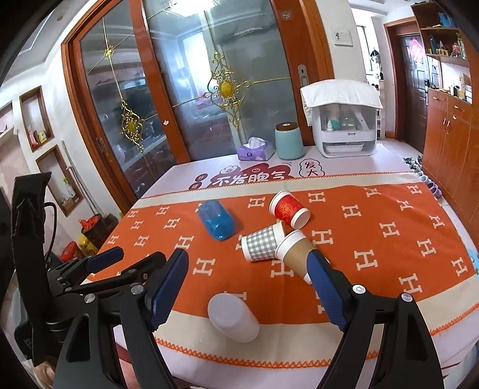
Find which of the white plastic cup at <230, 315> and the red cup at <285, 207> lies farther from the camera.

The red cup.

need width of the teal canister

0.107 metres.

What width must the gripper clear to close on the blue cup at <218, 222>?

0.067 metres.

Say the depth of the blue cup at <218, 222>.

0.432 metres.

